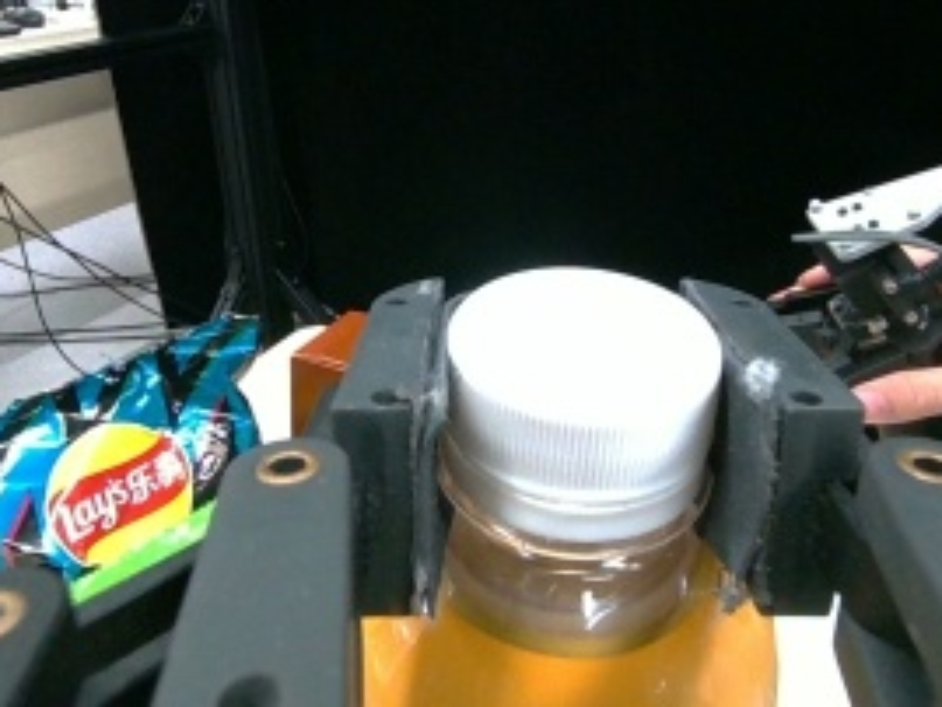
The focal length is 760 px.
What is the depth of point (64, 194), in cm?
163.0
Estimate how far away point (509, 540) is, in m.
0.082
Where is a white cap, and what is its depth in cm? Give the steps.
Position in the image: (586, 351)
Edge pixels: (454, 402), (713, 410)
Size in pixels = √((713 − 454)² + (410 − 402)²) = 259 px
Actual size ≈ 2.8 cm
Distance from the camera = focal length × actual size / size in pixels = 760 × 2.8 / 259 = 8.2 cm
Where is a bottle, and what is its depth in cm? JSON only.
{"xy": [579, 621], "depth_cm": 8.3}
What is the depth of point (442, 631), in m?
0.088
